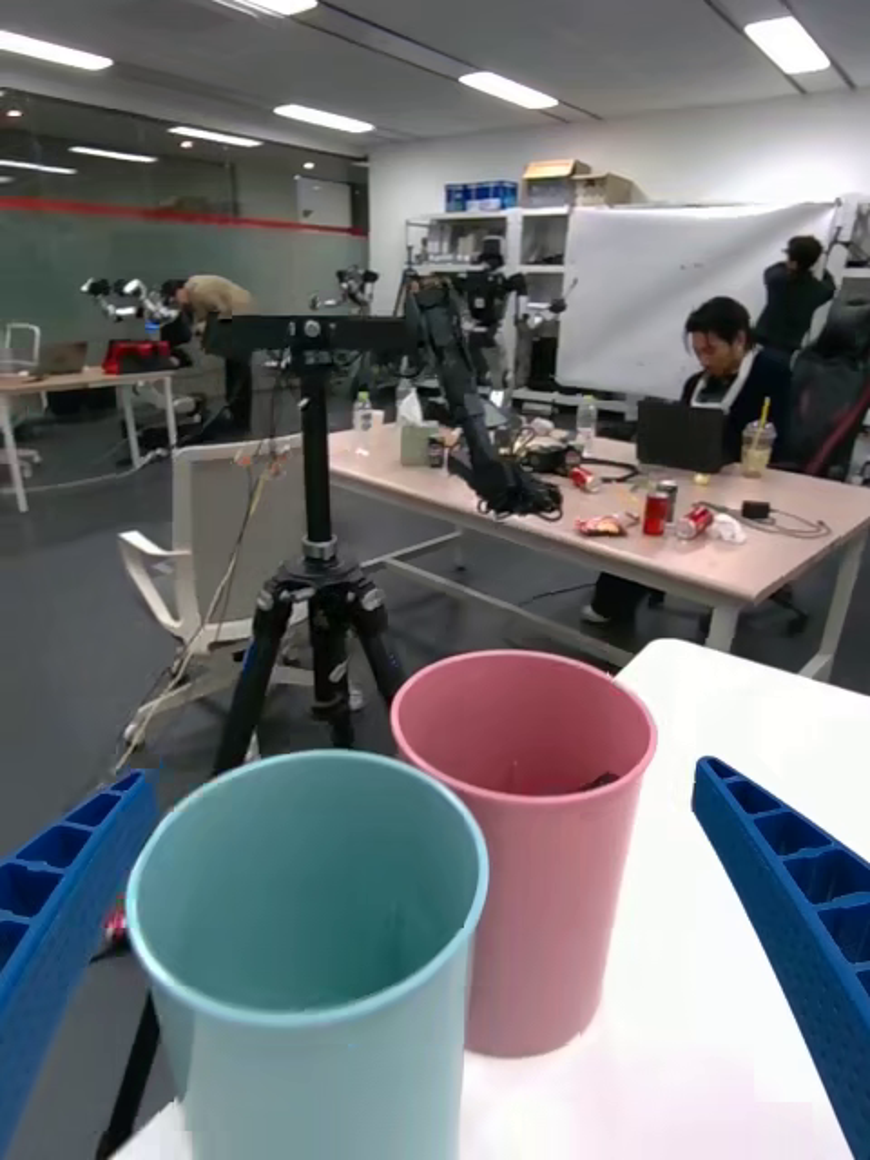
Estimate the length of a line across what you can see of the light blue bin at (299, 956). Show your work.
Physical size ~ 13.6 cm
Edge pixels: (138, 955), (470, 955)
Size in the image = 470 - 138 = 332 px
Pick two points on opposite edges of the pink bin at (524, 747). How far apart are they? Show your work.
Physical size ~ 25.5 cm
Edge pixels: (505, 650), (592, 1015)
Size in the image = sqrt((592 - 505)**2 + (1015 - 650)**2) = 375 px
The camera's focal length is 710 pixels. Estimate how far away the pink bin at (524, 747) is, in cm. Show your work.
Depth = focal length * physical size / size in the image = 710 * 25.5 / 375 = 48.3 cm
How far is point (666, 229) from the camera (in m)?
5.821
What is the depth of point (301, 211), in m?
7.682
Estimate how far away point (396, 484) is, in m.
2.129
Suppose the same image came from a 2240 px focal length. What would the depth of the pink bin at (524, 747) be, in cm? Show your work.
Depth = focal length * physical size / size in the image = 2240 * 25.5 / 375 = 152.3 cm
